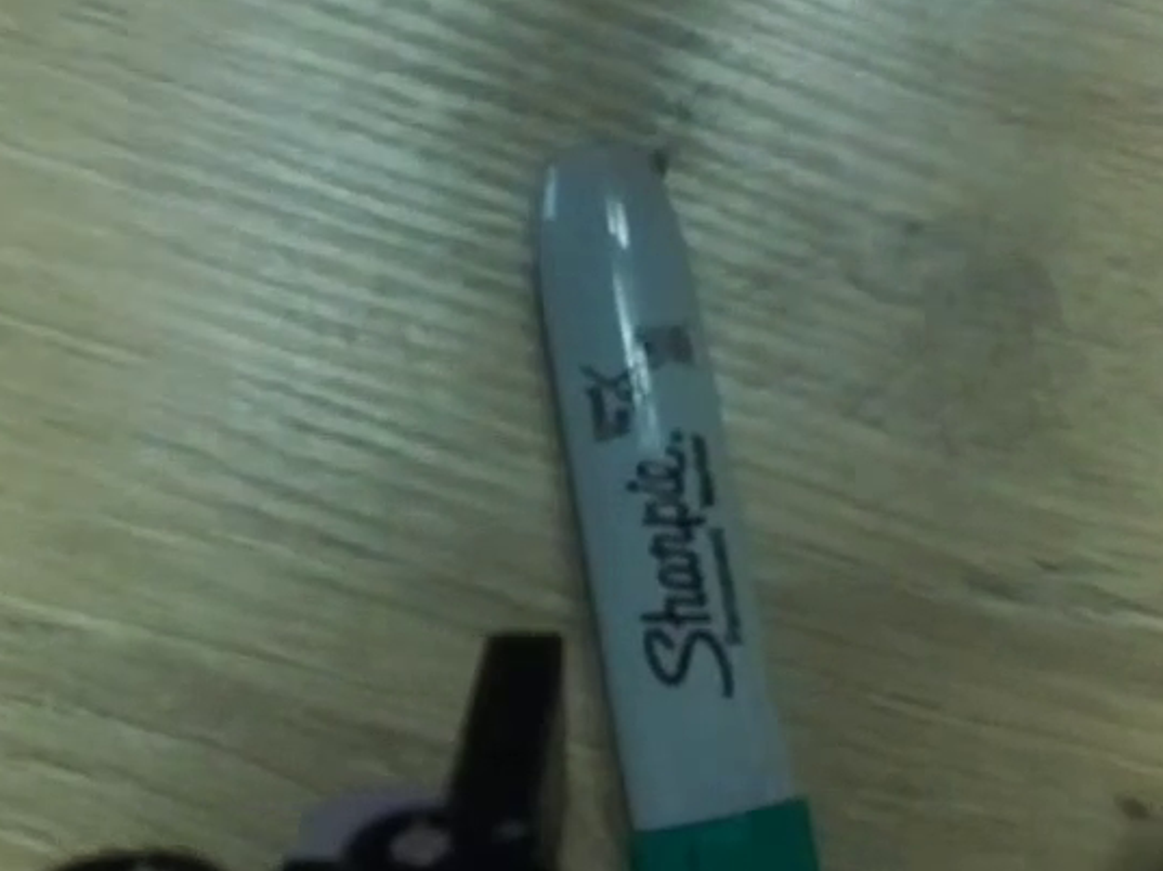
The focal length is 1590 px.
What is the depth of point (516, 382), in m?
0.211
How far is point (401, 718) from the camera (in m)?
0.203
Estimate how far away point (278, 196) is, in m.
0.210
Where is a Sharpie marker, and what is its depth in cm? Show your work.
Position in the image: (720, 817)
Edge pixels: (592, 600), (752, 573)
Span in the image = sqrt((752 - 592)^2 + (600 - 573)^2) = 162 px
True span ≈ 2.0 cm
Distance from the camera = focal length * true span / span in the image = 1590 * 2.0 / 162 = 19.6 cm
